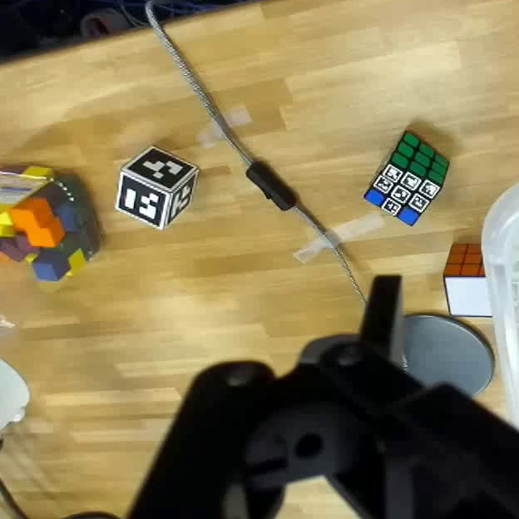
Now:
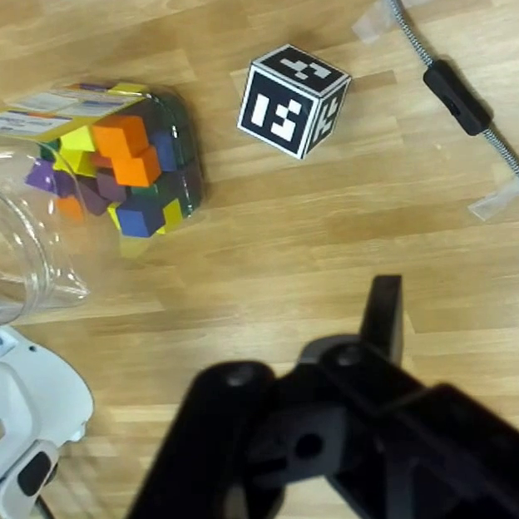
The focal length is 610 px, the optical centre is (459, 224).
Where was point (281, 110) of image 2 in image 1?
[145, 199]
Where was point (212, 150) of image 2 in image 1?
[105, 212]
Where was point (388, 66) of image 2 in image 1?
[224, 162]
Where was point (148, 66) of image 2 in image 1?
[51, 154]
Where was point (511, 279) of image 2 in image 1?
[328, 301]
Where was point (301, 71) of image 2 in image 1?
[158, 171]
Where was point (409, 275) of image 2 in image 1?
[258, 298]
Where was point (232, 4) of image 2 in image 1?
[109, 118]
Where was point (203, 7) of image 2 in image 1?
[88, 119]
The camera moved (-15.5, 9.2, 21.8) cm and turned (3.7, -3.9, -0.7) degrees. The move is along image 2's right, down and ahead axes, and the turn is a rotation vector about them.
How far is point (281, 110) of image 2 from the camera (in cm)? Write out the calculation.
Match in image 1: (145, 199)
Lens distortion: small
With the camera's turn undone = (145, 199) rotated by (-3.7, 3.9, 0.7) degrees = (196, 235)
Shift in y = 235 − 110 = 125 px
Pixels from centre = 235 − 224 = 11 px
Depth = (focal length × move down − pixels from centre × move ahead) / shift = (610 × 9.2 − 11 × 21.8) / 125 = (5612 − 239.8) / 125 = 5372.2 / 125 = 43.0 cm
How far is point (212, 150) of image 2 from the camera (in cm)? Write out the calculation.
Match in image 1: (105, 212)
Lens distortion: small
With the camera's turn undone = (105, 212) rotated by (-3.7, 3.9, 0.7) degrees = (158, 247)
Shift in y = 247 − 150 = 97 px
Pixels from centre = 247 − 224 = 23 px
Depth = (focal length × move down − pixels from centre × move ahead) / shift = (610 × 9.2 − 23 × 21.8) / 97 = (5612 − 501.4) / 97 = 5110.6 / 97 = 52.7 cm
